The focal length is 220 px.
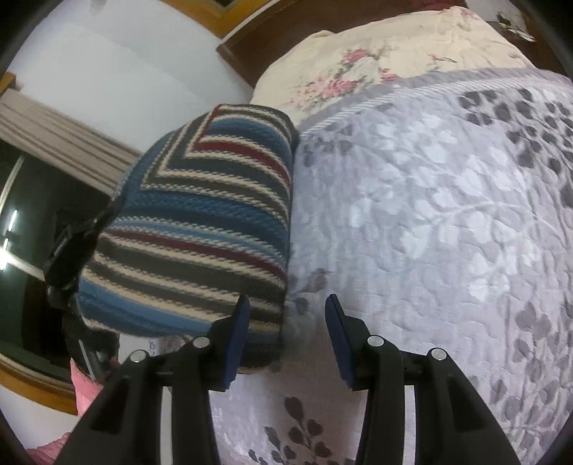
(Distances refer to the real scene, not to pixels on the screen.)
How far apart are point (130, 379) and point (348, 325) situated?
9.1 centimetres

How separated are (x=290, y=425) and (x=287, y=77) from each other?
4.440 ft

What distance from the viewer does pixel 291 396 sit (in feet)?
0.62

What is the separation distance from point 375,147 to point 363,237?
0.10 m

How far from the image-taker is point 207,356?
73 mm

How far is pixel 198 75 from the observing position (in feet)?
4.58

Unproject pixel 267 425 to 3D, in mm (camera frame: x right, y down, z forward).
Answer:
(-22, 214, 193)

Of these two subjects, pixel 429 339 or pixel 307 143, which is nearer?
pixel 429 339

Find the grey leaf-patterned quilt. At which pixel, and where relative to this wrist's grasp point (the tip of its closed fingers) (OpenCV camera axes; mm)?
[448,222], offset (135, -55, 19)

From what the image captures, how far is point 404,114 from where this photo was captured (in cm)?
18.6

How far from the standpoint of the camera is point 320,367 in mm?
183

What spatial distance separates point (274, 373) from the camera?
21.7 centimetres

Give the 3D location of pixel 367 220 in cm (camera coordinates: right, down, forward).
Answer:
(7.7, -2.2, 19.7)

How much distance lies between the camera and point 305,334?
20.5cm

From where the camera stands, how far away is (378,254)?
0.18 m

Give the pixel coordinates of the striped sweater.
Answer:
(201,229)

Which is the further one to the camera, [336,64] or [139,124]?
[139,124]

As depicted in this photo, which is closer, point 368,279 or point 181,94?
point 368,279

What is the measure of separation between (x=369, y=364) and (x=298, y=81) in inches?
47.19
